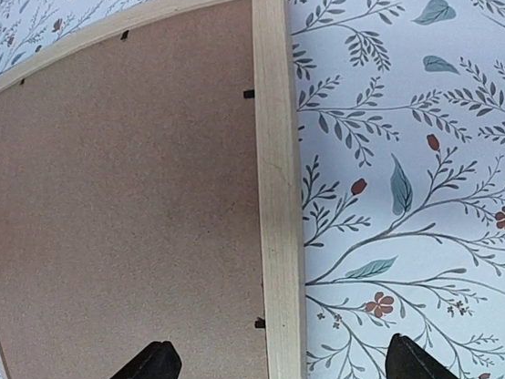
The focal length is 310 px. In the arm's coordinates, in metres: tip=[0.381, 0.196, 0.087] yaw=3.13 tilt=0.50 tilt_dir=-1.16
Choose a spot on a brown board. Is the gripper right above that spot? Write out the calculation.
Brown board: pixel (120, 205)
Where the gripper would land: (303, 306)
Offset right in the image ~ -0.112 m
Offset up in the image ~ 0.053 m
Image right, in the arm's axes = (cos(yaw), sin(yaw)) = (cos(3.13), sin(3.13)) = (-1.000, 0.012)
Image up, in the arm's axes = (-sin(yaw), cos(yaw)) = (-0.012, -1.000)
Move = offset right * image right + offset up * image up = -0.112 * (-1.000, 0.012) + 0.053 * (-0.012, -1.000) = (0.111, -0.054) m
Goal = tip + move = (0.381, 0.196) + (0.111, -0.054) = (0.492, 0.142) m
Distance to move = sqrt(0.111**2 + (-0.054)**2) = 0.123 m
Lined up (within 0.02 m)? 0.123 >= 0.02, so no
